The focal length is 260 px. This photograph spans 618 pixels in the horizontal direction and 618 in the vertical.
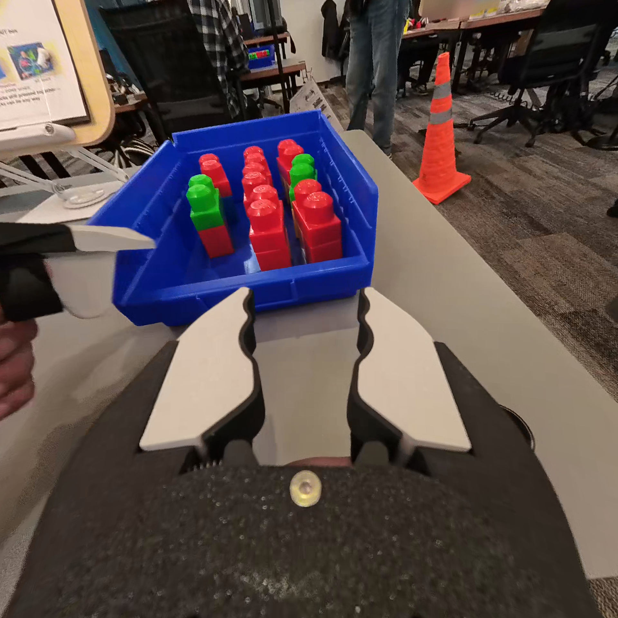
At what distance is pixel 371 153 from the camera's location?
0.504 metres

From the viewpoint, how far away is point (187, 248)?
31.8 cm

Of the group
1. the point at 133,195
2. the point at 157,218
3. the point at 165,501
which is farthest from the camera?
the point at 157,218

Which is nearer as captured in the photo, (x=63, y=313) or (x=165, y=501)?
(x=165, y=501)

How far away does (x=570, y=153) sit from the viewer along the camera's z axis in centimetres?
195.9

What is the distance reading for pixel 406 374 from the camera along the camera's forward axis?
0.078 meters

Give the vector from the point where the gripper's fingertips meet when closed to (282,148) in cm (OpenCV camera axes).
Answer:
(-3.4, -20.0, 19.6)

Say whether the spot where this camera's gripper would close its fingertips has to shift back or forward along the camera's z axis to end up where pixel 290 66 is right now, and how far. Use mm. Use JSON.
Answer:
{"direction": "forward", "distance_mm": 1592}

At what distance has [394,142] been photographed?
8.451ft

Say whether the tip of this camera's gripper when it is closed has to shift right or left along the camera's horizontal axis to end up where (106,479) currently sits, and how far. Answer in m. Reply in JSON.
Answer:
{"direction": "left", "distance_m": 0.042}

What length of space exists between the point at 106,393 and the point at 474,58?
16.561 ft

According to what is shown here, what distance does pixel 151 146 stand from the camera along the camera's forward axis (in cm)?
199.9

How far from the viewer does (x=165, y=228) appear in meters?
0.280

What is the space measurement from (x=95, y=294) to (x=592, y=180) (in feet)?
8.508

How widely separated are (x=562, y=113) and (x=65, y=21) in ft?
10.859

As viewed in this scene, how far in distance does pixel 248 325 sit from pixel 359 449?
0.114 meters

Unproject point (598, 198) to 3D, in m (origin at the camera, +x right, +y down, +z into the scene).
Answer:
(1.691, -0.645, 1.516)

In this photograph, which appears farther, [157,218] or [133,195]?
[157,218]

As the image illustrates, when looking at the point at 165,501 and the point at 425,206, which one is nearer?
the point at 165,501

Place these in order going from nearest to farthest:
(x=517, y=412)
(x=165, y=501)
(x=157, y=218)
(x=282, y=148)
(x=165, y=501) < (x=517, y=412) < (x=157, y=218) < (x=282, y=148)

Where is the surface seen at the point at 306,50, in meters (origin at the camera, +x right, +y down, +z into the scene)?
(-0.040, -4.880, 4.898)

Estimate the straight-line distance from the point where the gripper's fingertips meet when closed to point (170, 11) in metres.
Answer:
1.824

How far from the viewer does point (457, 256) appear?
272mm

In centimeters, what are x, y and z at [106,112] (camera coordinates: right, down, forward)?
(-27.6, -26.9, 35.4)

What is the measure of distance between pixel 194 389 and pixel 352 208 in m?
0.199

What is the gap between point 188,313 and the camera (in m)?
0.220

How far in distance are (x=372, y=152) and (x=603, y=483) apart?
546 mm
